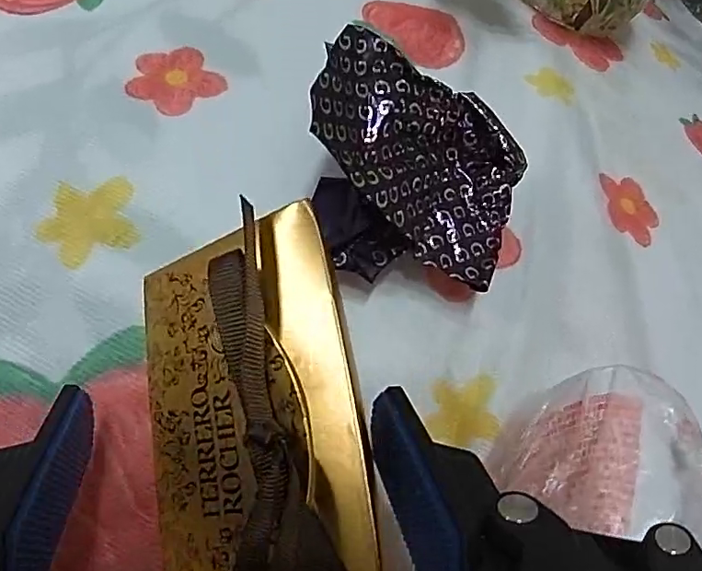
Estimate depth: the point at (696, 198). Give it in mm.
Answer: Looks like 242 millimeters.
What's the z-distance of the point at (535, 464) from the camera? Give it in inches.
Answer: About 5 inches from the camera.
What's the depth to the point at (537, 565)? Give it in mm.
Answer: 71 millimeters.
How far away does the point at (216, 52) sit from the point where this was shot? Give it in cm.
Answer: Somewhere near 20 centimeters.
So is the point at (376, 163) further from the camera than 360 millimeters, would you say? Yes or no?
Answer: No
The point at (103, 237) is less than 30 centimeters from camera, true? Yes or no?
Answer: Yes
